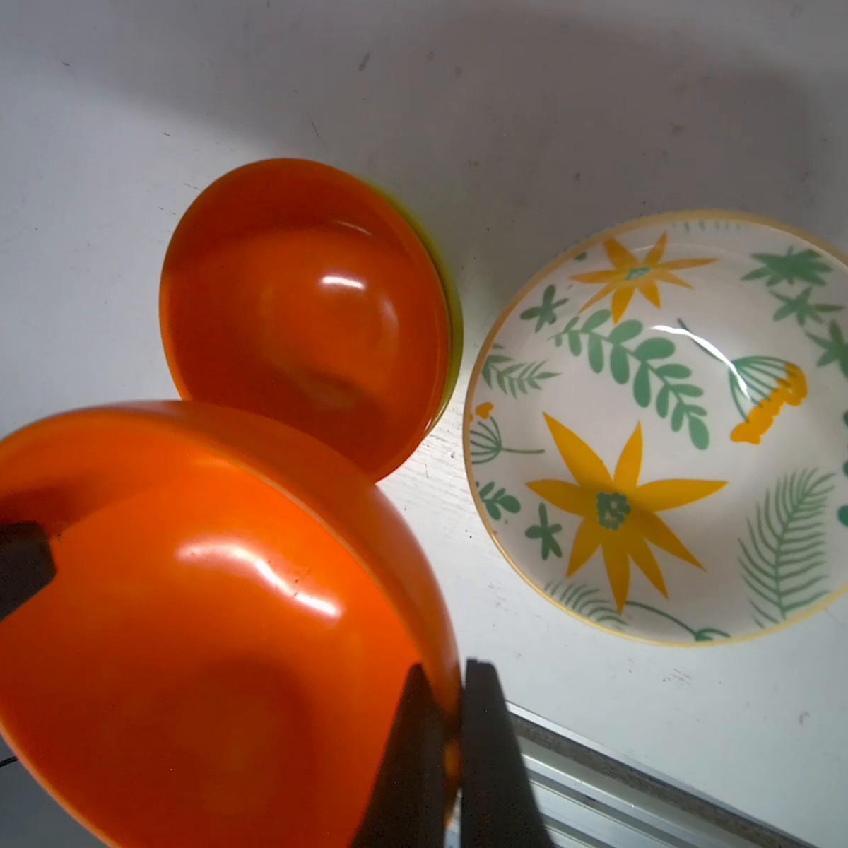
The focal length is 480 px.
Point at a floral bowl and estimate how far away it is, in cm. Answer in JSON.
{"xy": [695, 431], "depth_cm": 17.8}
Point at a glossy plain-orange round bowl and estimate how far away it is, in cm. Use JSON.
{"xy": [190, 681], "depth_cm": 11.9}
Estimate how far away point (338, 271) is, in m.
0.200
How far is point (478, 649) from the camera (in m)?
0.288
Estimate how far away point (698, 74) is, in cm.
18.4
